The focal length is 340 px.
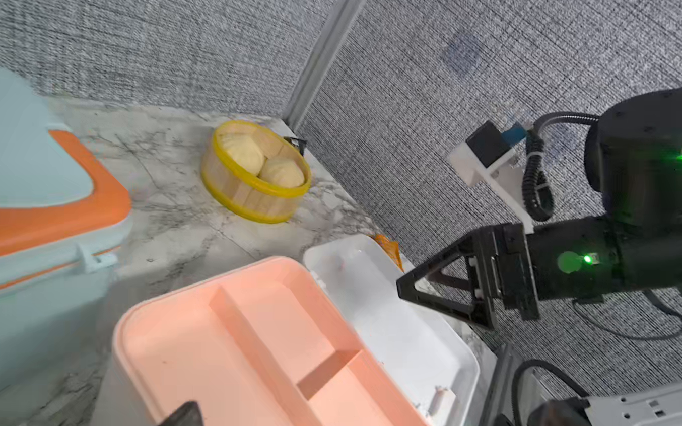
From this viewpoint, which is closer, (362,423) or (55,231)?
(55,231)

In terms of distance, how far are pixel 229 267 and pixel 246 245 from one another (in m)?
0.047

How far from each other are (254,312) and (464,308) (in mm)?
164

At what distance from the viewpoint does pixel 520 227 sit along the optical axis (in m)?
0.235

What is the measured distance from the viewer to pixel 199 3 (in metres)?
0.584

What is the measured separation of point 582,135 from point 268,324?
1.962ft

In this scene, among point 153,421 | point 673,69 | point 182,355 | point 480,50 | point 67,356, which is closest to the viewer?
point 153,421

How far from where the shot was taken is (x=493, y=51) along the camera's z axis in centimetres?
62.6

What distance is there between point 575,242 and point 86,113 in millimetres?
587

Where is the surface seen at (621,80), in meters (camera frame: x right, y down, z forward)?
(0.459, -0.202, 0.525)

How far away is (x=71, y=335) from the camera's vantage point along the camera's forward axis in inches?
10.52

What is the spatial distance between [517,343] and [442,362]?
1.253ft

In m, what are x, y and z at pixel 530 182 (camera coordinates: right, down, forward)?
(0.146, -0.022, 0.250)

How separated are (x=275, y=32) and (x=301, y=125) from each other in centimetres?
22.8

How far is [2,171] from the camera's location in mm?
198

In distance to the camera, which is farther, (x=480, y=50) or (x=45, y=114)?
(x=480, y=50)

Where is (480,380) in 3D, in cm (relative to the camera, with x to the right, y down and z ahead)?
(23.9, 26.7, 54.8)

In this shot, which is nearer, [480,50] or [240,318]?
[240,318]

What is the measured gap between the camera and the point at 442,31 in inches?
26.50

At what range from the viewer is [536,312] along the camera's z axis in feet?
0.738

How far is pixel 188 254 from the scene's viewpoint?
1.362ft

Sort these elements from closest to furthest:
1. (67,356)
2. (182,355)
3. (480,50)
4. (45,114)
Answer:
1. (182,355)
2. (45,114)
3. (67,356)
4. (480,50)

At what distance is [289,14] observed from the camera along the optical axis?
2.342 ft
